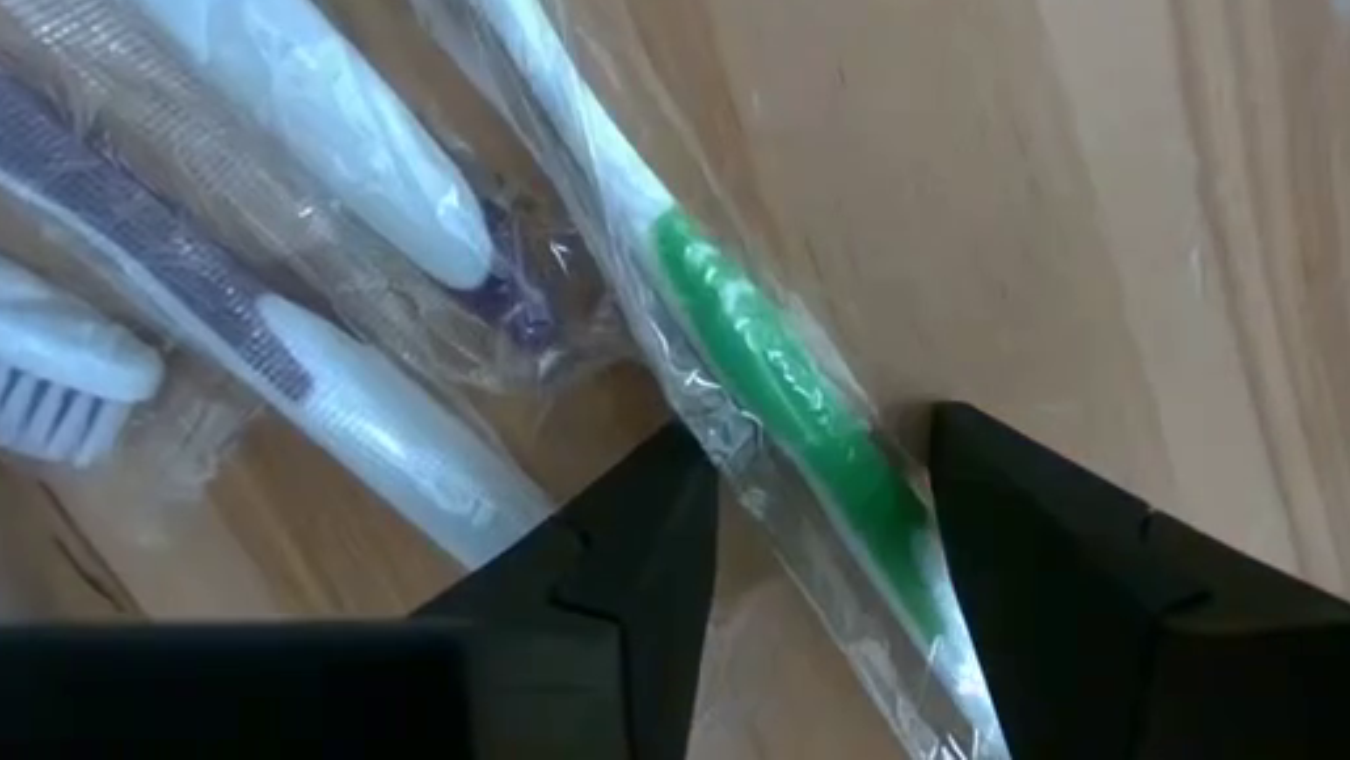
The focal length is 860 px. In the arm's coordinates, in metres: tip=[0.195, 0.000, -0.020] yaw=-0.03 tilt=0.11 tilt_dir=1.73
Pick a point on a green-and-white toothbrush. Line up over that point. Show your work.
Green-and-white toothbrush: pixel (745, 328)
Where the gripper would land: (844, 433)
Error right in the picture ≈ -0.013 m
Error up in the picture ≈ 0.017 m
Picture right, in the arm's axes = (cos(yaw), sin(yaw)) = (cos(-0.03), sin(-0.03)) = (1.000, -0.030)
Picture up, in the arm's axes = (-sin(yaw), cos(yaw)) = (0.030, 1.000)
Move = error right × picture right + error up × picture up = -0.013 × (1.000, -0.030) + 0.017 × (0.030, 1.000) = (-0.012, 0.017) m
Target = tip + move = (0.195, 0.000) + (-0.012, 0.017) = (0.183, 0.017) m
Distance to move = √((-0.012)² + 0.017²) = 0.021 m
Lined up before moving (within 0.02 m)? 0.021 ≥ 0.02, so no
